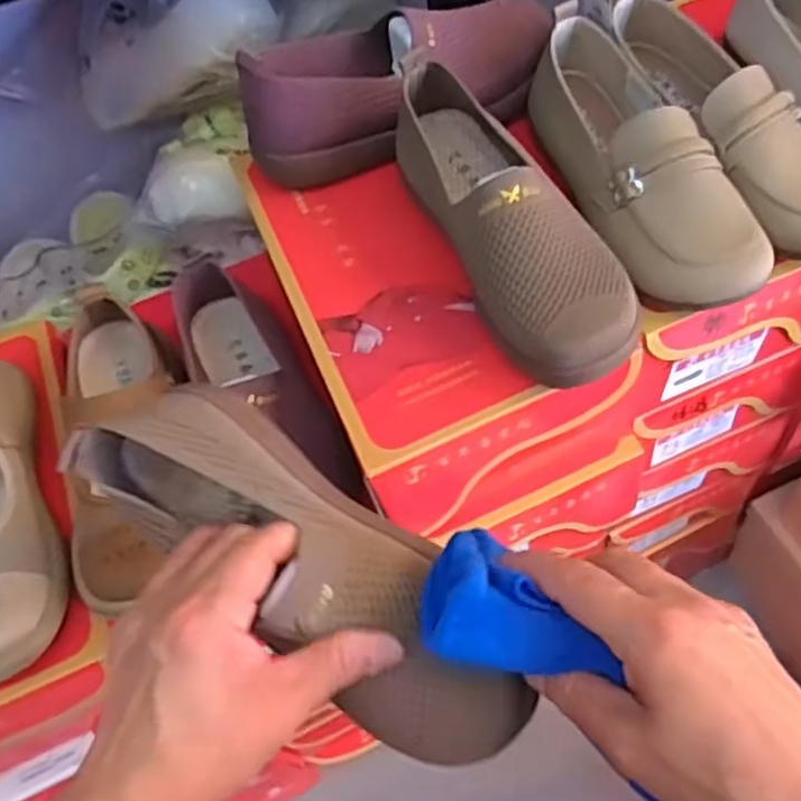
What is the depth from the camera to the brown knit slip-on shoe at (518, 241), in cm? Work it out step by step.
Opposite edges: (408, 59), (608, 375)
Physical span parallel to the image plane ≈ 23.6 cm
Span in the image = √((608 - 408)² + (375 - 59)²) = 374 px
Focal length ≈ 780 px
Depth = focal length × physical span / span in the image = 780 × 23.6 / 374 = 49.2 cm
